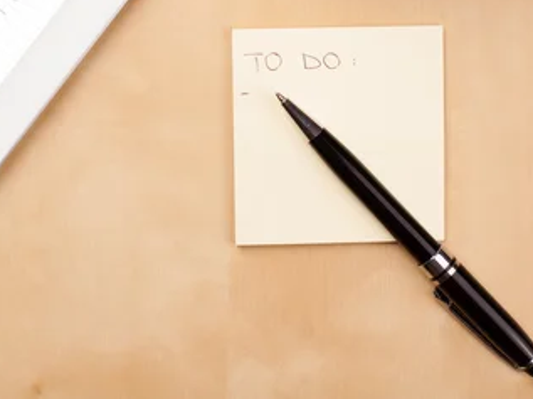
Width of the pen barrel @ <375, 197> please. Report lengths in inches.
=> 0.4 in
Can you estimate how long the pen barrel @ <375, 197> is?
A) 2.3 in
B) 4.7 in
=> A) 2.3 in
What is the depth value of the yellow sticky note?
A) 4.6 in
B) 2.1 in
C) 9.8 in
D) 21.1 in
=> D) 21.1 in
